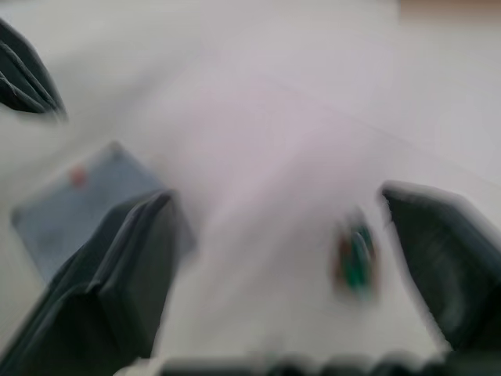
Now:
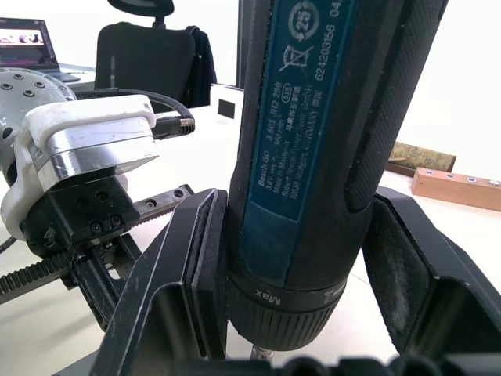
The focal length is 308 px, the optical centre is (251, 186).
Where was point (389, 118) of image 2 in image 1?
moved
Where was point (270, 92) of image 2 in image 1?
moved
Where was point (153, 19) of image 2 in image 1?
out of view
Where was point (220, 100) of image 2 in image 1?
out of view
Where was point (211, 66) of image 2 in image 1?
out of view
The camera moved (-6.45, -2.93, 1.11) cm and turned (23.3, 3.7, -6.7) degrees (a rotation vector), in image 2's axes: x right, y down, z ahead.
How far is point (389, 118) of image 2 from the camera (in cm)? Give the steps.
Same point in image 1: it moved, so can't triangulate
Estimated depth ≈ 6.0 cm
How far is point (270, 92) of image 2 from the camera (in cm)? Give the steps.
Same point in image 1: it moved, so can't triangulate
Estimated depth ≈ 6.1 cm
